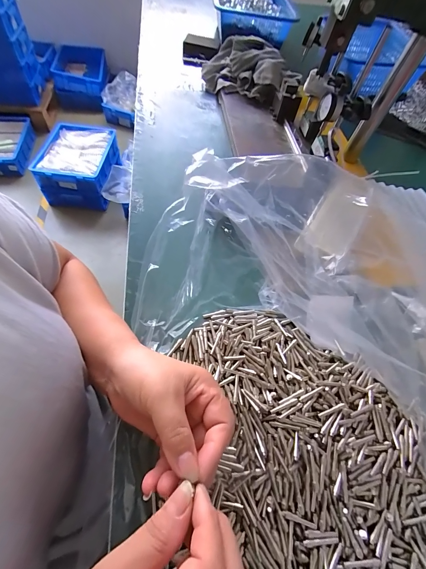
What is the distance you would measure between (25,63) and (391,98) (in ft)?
6.86

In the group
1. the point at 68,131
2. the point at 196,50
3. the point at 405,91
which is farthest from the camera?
the point at 68,131

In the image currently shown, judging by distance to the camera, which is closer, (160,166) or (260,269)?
(260,269)

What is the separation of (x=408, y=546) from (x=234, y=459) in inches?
6.22

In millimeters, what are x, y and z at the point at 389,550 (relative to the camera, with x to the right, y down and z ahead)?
(145, 218, 224)

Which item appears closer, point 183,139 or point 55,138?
point 183,139

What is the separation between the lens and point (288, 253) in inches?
12.81

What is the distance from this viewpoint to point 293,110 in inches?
22.24

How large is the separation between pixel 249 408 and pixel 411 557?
171 millimetres

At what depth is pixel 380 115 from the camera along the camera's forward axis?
0.47m

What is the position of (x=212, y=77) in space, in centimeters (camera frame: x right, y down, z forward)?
(-0.1, -51.7, 68.2)

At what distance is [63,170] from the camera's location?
1302 mm

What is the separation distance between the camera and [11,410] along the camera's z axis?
0.18 m

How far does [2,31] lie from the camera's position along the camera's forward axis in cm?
149.4

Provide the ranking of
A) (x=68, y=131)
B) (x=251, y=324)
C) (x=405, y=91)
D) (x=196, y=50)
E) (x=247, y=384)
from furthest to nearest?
1. (x=68, y=131)
2. (x=196, y=50)
3. (x=405, y=91)
4. (x=251, y=324)
5. (x=247, y=384)

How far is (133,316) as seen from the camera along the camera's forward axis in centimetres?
32.6

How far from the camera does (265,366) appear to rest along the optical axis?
0.985ft

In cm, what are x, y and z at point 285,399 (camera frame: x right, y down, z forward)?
(7.3, 11.6, 27.5)

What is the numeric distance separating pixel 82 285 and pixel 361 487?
0.35m

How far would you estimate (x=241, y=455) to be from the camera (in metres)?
0.26

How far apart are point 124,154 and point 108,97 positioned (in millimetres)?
670

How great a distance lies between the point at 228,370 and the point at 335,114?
0.41 meters

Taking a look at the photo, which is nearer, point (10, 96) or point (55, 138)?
point (55, 138)
